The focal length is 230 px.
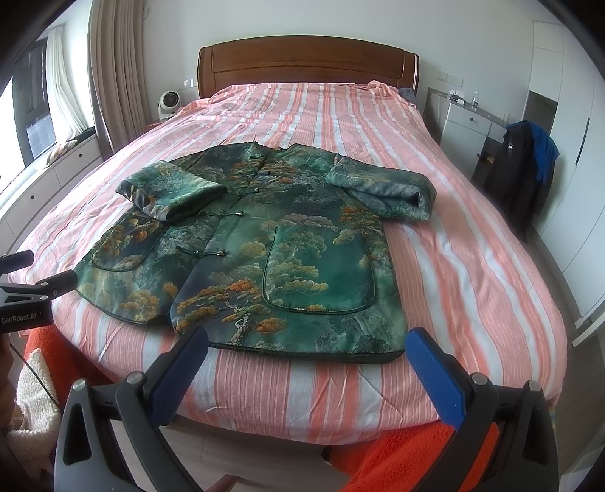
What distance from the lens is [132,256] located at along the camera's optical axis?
312 millimetres

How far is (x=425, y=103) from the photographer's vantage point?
162.1 centimetres

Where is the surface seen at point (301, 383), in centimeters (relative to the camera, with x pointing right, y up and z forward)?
(-0.2, -14.0, 23.6)

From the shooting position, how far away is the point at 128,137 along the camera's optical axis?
1603 millimetres

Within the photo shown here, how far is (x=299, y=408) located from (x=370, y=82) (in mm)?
2118

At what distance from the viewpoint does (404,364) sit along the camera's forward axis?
0.819ft

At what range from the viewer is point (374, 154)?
2.409 ft

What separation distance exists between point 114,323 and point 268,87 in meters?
1.80

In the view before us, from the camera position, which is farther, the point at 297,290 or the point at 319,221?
the point at 319,221

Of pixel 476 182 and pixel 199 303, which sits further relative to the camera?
pixel 476 182

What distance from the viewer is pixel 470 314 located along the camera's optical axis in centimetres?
29.9

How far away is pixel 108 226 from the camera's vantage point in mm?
408

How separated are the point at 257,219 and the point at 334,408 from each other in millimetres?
301

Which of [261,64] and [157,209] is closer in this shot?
[157,209]

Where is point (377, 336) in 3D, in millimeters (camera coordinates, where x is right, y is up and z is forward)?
(81, -85, 235)

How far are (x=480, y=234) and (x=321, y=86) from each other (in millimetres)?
1597

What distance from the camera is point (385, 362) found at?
0.25 meters

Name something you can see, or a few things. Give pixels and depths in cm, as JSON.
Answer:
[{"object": "small white fan", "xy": [168, 103], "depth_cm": 162.7}, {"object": "wooden headboard", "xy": [308, 64], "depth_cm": 141.1}]
